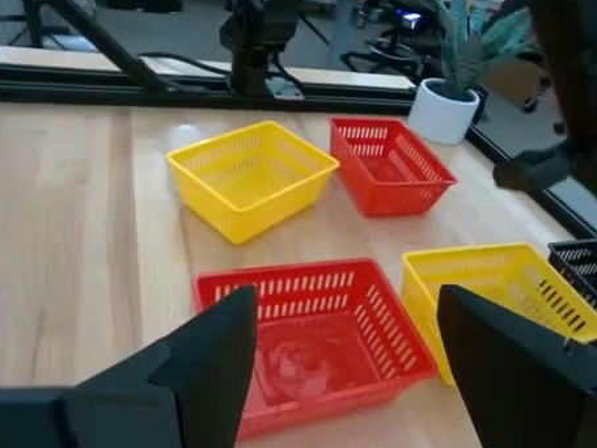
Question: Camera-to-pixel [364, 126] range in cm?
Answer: 57 cm.

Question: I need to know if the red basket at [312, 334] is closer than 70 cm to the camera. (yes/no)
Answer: Yes.

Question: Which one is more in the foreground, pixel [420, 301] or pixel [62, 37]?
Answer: Pixel [420, 301].

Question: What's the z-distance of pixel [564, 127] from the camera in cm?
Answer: 33 cm.

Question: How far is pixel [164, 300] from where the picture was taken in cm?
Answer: 35 cm.

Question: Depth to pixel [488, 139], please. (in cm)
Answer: 69 cm.

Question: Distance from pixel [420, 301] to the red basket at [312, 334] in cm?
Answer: 9 cm.

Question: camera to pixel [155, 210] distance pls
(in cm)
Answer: 44 cm.

